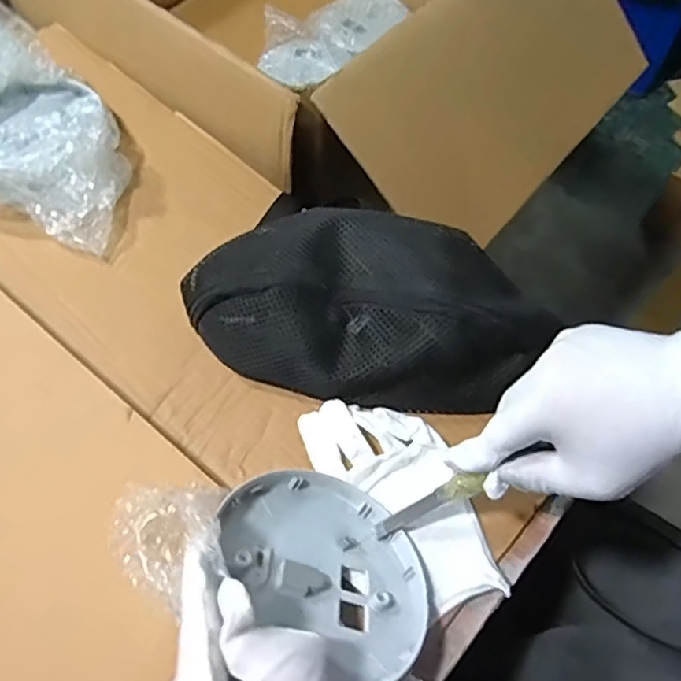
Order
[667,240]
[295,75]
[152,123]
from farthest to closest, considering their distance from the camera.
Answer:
[667,240] > [295,75] > [152,123]

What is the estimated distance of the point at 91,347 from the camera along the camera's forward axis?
18.33 inches

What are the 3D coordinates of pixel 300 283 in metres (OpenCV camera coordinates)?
(-0.028, -0.039, 0.418)

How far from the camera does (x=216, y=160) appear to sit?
56.3 centimetres

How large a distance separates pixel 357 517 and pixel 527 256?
1059 mm

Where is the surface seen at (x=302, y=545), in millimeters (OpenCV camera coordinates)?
(-23, 126, 369)

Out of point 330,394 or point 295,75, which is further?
point 295,75

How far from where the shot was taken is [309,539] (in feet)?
1.235

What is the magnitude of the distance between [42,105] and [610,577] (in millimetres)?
660

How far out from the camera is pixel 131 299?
48.8 centimetres

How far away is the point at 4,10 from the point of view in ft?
2.236

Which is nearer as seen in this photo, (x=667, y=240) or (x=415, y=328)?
(x=415, y=328)

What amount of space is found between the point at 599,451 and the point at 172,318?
0.330m

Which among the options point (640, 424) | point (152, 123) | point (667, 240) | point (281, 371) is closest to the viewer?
point (640, 424)

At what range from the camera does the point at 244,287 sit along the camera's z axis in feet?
1.388

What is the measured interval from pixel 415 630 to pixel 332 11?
2.595ft

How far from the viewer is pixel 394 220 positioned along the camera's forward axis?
461mm

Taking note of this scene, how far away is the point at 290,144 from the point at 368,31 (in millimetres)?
410

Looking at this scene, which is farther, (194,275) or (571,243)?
(571,243)

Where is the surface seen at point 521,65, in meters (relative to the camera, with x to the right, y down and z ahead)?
(0.190, -0.287, 0.620)

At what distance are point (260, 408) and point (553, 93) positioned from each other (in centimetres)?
46.5

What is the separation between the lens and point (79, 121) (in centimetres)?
48.8

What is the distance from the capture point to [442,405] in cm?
43.8
